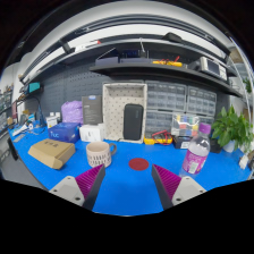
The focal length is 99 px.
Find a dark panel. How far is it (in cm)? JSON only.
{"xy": [125, 113], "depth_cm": 55.4}
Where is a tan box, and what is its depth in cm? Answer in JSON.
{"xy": [51, 152], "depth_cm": 32.4}
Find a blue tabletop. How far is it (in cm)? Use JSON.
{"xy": [125, 193], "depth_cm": 26.0}
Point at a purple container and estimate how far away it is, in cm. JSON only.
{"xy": [72, 112], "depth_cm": 63.3}
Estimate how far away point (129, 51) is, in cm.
52.8
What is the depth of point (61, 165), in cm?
31.0
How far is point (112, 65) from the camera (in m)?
0.445
